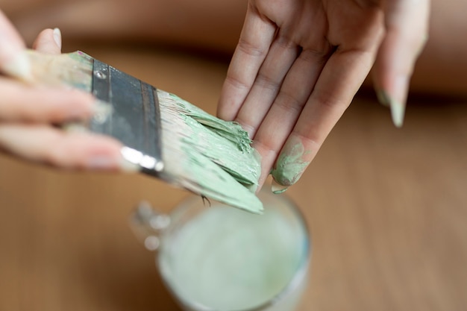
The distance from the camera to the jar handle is 43.7 centimetres.
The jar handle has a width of 2.3 centimetres.
